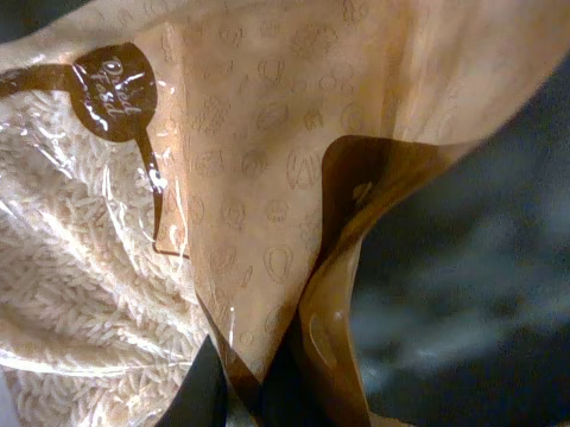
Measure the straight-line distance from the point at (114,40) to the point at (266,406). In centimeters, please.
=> 10.8 cm
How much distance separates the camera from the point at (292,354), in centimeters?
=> 8.1 cm
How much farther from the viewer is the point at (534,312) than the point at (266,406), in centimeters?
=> 4.8 cm
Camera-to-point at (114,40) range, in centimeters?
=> 11.1 cm
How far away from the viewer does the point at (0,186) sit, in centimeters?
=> 11.3 cm
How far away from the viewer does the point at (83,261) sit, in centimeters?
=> 11.9 cm
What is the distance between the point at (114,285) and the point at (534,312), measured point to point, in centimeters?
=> 12.6 cm
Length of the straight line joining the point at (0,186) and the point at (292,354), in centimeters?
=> 10.3 cm
